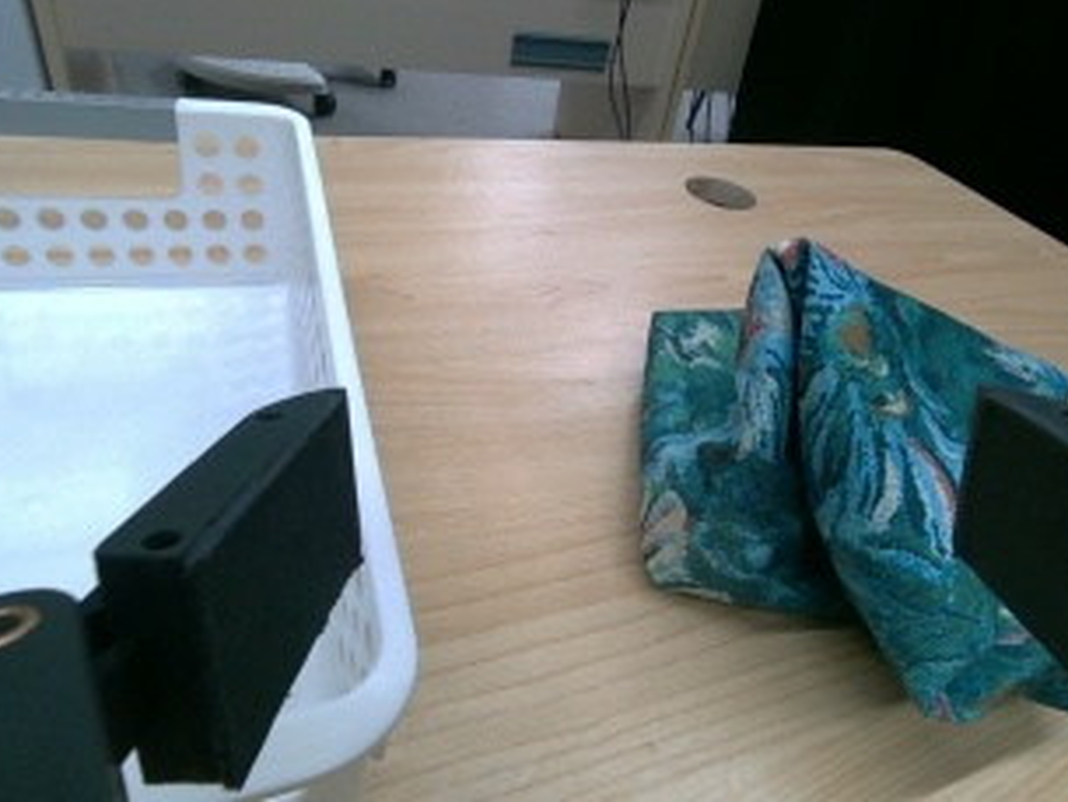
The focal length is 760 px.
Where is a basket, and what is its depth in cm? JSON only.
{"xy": [71, 327], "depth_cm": 28.0}
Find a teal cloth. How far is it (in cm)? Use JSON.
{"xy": [807, 390], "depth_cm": 20.1}
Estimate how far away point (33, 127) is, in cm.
26.4
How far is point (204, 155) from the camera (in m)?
0.288
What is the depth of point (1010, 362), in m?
0.258
